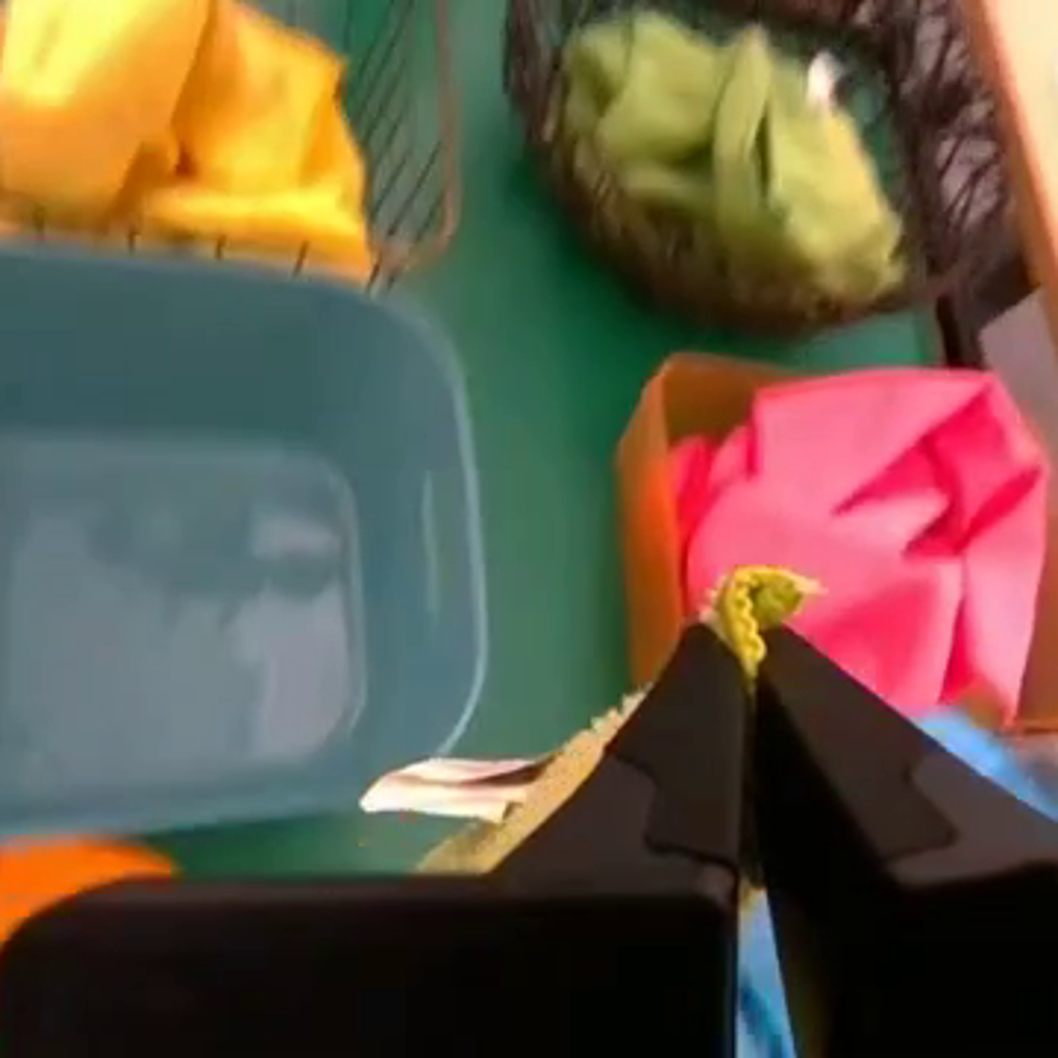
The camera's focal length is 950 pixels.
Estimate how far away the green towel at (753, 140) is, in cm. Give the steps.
Real size ≈ 8.5 cm
Edges: (681, 213), (806, 88)
Apparent size = √((806 - 681)² + (213 - 88)²) = 177 px
Distance = focal length × real size / apparent size = 950 × 8.5 / 177 = 45.6 cm
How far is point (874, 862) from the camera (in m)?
0.061
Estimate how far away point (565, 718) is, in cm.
45.9
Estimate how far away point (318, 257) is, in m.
0.391
